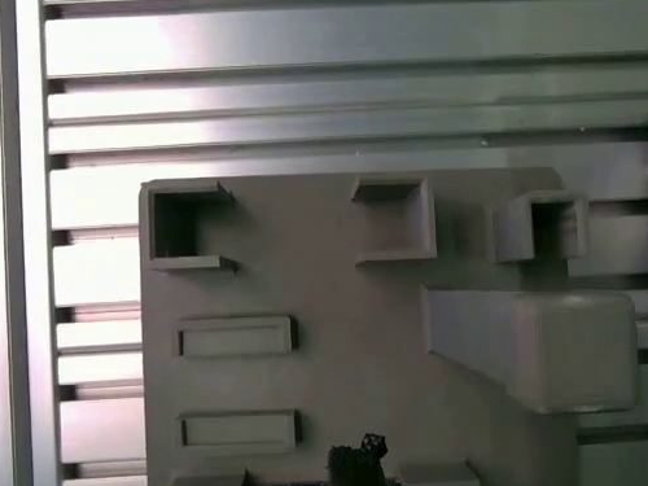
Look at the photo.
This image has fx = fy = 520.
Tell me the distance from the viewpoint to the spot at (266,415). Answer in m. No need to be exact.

~0.24 meters

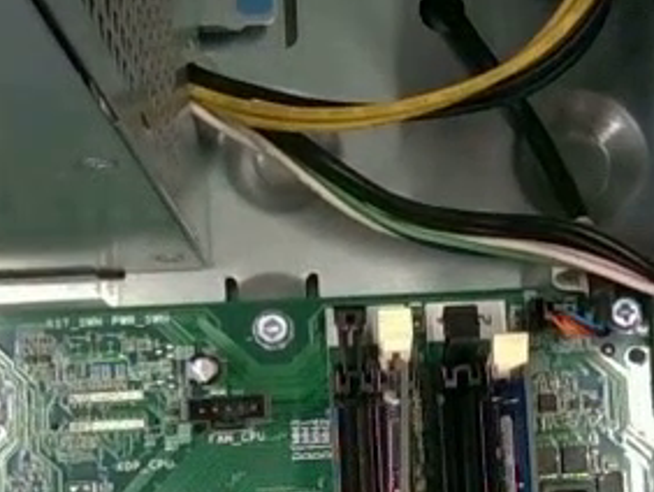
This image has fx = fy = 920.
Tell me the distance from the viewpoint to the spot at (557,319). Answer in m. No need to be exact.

~0.18 meters

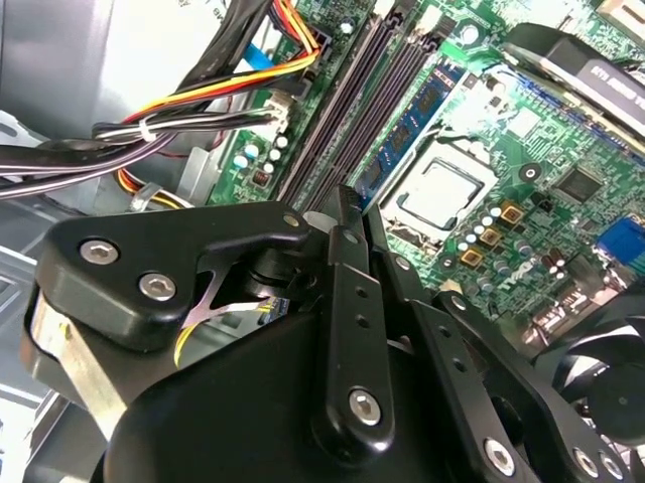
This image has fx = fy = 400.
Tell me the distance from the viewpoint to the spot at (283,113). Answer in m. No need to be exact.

~0.20 meters

